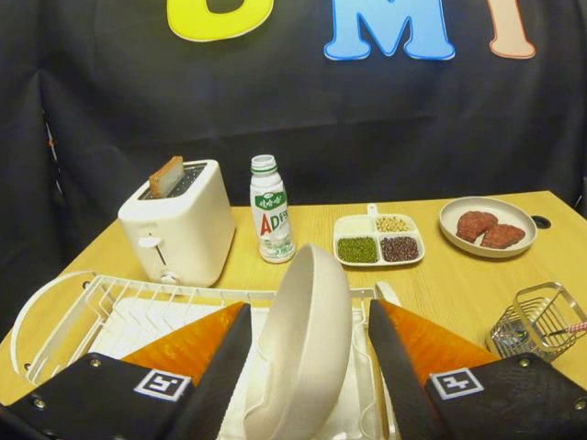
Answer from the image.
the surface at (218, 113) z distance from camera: 66 centimeters
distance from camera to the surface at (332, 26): 56 centimeters
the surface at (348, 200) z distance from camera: 78 centimeters
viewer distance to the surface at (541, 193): 56 centimeters
